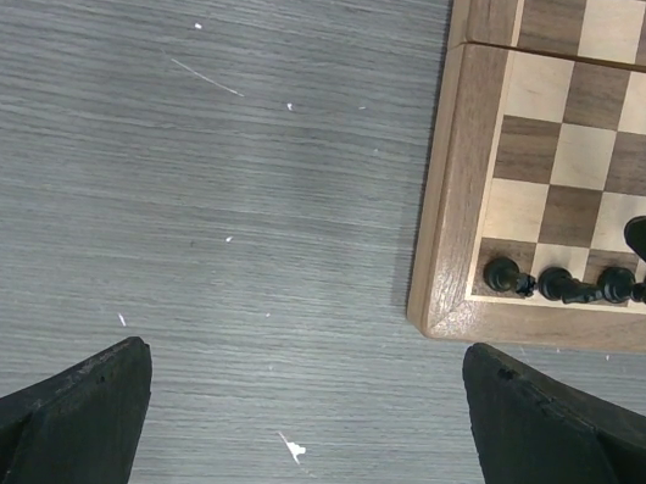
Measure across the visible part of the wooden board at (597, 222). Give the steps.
Physical size ≈ 14.2 cm
Opposite edges: (578, 347), (622, 70)
Size in pixels = √((622 - 578)² + (347 - 70)²) = 280 px
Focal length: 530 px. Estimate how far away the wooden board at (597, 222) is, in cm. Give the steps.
Distance from the camera = focal length · physical size / size in pixels = 530 · 14.2 / 280 = 26.9 cm
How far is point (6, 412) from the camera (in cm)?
9.0
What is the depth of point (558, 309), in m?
0.278
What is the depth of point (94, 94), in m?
0.247
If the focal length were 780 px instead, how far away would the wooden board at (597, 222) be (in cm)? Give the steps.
Distance from the camera = focal length · physical size / size in pixels = 780 · 14.2 / 280 = 39.6 cm
